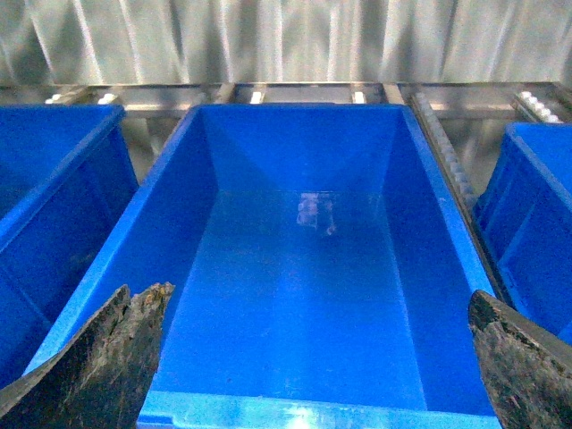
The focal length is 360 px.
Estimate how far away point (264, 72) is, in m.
1.128
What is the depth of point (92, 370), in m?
0.070
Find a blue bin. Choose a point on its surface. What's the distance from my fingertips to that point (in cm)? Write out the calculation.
Where the fingertips would meet: at (314, 298), depth ≈ 10.0 cm
Blue bin: at (305, 228), depth ≈ 61.4 cm
Forward = object depth - fingertip depth = 61.4 - 10.0 = 51.4 cm
Right of the fingertips ≈ 2.5 cm
Down from the fingertips ≈ -0.6 cm
Distance = √(forward² + right² + down²) = √(51.4² + 2.5² + (-0.6)²) = 51.5 cm
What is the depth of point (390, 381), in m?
0.401
